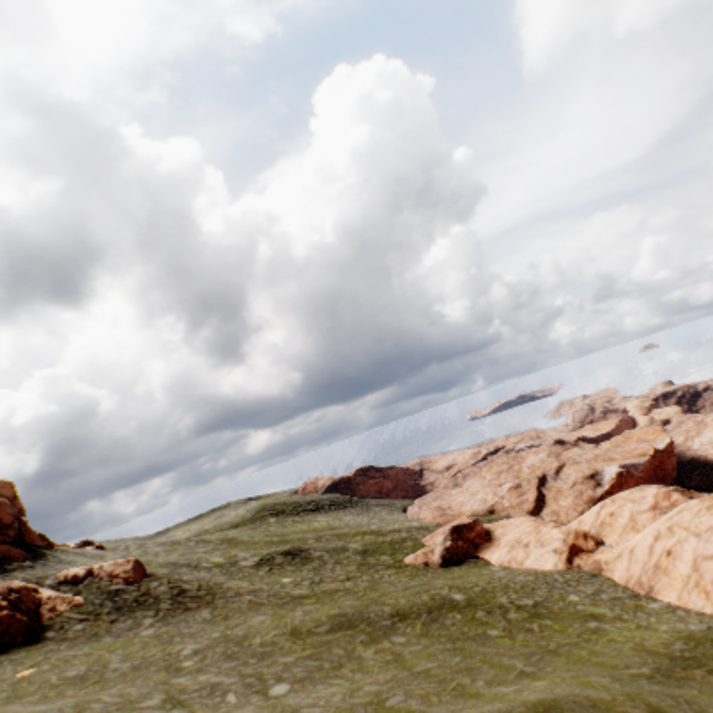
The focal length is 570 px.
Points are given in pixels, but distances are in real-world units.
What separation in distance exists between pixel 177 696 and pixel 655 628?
22601mm

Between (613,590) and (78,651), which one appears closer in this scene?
(78,651)

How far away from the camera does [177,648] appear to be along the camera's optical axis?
28800 millimetres

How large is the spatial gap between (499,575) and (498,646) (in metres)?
14.4

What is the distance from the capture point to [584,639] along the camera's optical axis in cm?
2518

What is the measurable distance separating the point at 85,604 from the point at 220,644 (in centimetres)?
1100

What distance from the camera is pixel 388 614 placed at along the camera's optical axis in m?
31.5

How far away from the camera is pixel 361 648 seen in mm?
26819

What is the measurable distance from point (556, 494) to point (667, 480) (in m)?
18.2

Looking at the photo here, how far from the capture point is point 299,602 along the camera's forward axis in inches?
1418

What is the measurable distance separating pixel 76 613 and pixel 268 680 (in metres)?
16.5

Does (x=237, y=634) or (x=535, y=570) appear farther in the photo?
(x=535, y=570)

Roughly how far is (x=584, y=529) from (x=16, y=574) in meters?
42.1

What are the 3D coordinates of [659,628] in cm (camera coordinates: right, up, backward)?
(1529, -1391, -2565)

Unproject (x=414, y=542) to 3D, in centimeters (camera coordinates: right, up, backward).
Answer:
(621, -1985, -5645)

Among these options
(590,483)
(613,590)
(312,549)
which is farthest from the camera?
(590,483)

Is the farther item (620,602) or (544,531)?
(544,531)

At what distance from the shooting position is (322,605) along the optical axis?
3465cm

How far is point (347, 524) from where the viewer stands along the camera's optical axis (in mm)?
71933

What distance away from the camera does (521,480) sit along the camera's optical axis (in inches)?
2881

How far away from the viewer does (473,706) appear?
16179mm

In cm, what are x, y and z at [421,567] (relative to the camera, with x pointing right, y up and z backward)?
(580, -1876, -4691)

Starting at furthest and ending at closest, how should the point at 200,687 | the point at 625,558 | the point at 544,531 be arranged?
the point at 544,531 > the point at 625,558 > the point at 200,687
